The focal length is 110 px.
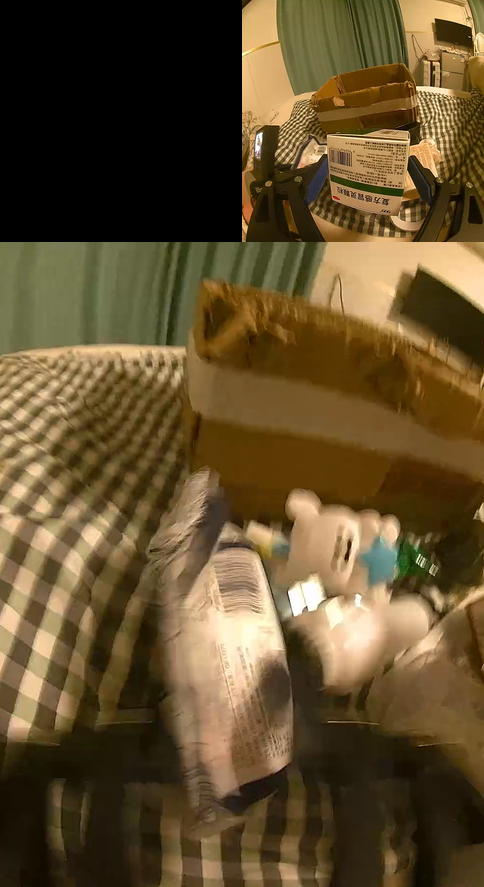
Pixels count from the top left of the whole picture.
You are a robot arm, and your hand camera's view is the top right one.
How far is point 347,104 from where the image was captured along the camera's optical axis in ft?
0.821

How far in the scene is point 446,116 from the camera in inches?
11.12

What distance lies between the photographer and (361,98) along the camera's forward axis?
0.236 metres

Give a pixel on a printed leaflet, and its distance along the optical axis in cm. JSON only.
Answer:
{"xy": [423, 154], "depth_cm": 18.2}

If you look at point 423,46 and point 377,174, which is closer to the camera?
point 377,174

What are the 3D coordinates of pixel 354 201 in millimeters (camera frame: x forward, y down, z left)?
(90, 76, 9)

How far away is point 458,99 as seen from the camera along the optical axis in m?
0.308

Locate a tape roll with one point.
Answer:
[406, 223]

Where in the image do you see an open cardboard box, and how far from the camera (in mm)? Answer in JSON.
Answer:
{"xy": [365, 104], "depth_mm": 247}

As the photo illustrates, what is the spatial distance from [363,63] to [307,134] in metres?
1.823

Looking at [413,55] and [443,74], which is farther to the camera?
[413,55]

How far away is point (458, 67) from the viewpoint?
107.6 cm

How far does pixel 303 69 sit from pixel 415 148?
117.1cm

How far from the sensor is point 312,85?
3.593 feet

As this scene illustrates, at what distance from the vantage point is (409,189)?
140 millimetres

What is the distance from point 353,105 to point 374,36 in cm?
189.1

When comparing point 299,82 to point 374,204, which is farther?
point 299,82

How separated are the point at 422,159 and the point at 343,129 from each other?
0.210 metres

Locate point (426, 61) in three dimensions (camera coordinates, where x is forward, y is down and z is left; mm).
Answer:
(1259, -839, -877)

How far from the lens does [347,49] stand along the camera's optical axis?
4.892ft
